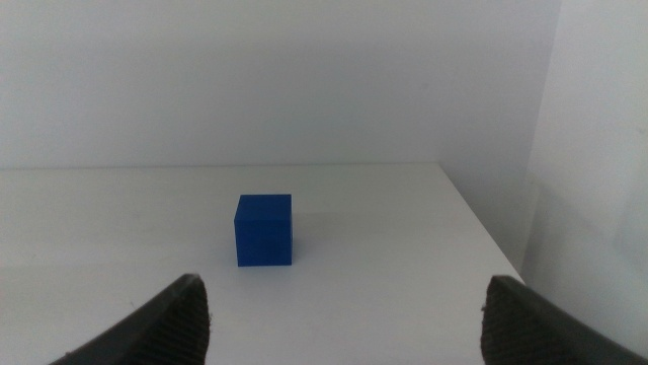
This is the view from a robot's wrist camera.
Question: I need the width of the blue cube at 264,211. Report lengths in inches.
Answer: 1.9 inches

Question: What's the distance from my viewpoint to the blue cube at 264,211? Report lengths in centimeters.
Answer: 41.7 centimeters

